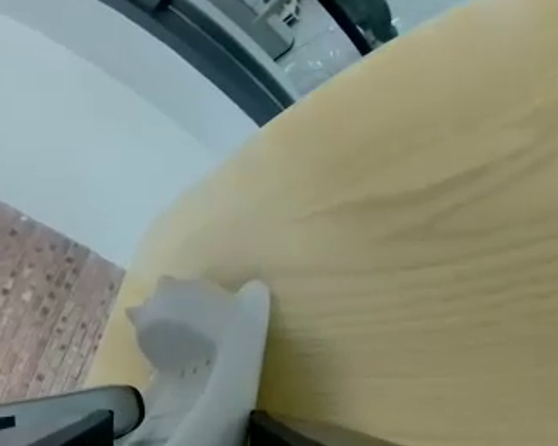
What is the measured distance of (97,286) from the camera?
1203 mm

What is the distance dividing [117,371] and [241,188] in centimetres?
27.2

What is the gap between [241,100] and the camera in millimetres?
772

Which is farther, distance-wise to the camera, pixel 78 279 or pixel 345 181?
pixel 78 279

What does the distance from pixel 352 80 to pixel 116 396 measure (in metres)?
0.314

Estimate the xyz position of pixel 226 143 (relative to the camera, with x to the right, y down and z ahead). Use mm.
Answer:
(-129, -212, 691)

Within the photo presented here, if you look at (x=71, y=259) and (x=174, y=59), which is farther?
(x=71, y=259)

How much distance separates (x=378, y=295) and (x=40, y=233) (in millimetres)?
1592

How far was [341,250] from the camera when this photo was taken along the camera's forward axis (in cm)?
16.4

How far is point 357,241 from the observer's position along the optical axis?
6.33 inches

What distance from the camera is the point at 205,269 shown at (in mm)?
243

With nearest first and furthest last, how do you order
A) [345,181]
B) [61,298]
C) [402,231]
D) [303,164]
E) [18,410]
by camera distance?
[18,410] < [402,231] < [345,181] < [303,164] < [61,298]

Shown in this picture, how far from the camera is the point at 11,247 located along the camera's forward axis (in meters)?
0.879

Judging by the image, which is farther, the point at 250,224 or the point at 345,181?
the point at 250,224

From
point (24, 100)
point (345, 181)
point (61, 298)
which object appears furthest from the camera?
point (61, 298)

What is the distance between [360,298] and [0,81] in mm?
920

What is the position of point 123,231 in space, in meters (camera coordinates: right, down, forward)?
(-0.696, 0.016, 1.048)

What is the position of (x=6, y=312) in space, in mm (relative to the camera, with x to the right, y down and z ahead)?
(-1320, 393, 760)

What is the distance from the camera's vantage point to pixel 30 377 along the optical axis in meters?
0.743

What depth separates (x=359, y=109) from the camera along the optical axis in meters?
0.227

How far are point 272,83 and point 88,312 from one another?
1.428 metres

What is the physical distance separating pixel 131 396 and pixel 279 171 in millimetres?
217

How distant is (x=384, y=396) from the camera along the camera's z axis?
104mm
